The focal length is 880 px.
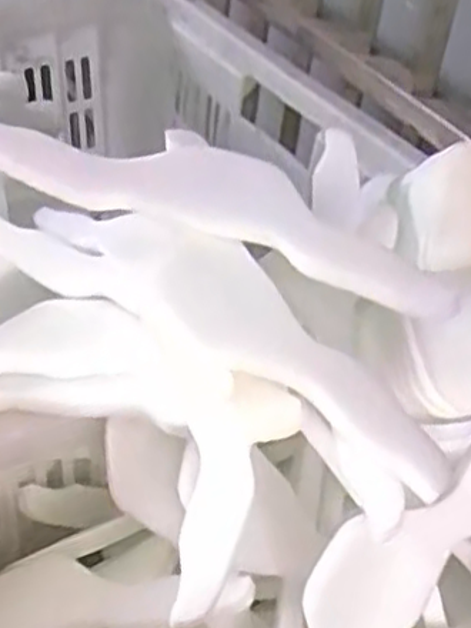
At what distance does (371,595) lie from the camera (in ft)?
1.40

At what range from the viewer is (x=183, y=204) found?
0.47 m

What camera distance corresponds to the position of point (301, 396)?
0.40 meters

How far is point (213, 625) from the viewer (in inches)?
18.10

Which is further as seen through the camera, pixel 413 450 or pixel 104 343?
pixel 104 343

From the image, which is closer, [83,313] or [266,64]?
[83,313]

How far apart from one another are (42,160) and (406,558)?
0.27 m

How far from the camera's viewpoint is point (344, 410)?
0.39m

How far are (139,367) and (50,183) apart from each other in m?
0.11

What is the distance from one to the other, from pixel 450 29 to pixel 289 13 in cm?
23.9

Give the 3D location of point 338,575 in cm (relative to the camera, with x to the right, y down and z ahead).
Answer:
(5.0, 12.6, 42.6)

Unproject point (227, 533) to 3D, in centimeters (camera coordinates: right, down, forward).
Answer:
(-0.4, 9.9, 39.6)

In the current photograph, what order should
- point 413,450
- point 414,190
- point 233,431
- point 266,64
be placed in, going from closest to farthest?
point 413,450 < point 233,431 < point 414,190 < point 266,64

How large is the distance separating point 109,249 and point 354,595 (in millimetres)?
232

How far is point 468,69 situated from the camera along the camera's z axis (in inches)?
31.65

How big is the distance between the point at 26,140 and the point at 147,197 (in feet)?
0.23

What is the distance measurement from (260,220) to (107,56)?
586 millimetres

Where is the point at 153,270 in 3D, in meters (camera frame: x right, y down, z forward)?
(-0.045, -0.024, 0.477)

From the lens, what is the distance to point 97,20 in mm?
927

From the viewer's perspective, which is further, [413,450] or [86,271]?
[86,271]

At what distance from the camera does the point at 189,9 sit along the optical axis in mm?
925

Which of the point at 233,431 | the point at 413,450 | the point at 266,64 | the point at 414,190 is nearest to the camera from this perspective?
the point at 413,450

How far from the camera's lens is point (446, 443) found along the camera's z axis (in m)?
0.52
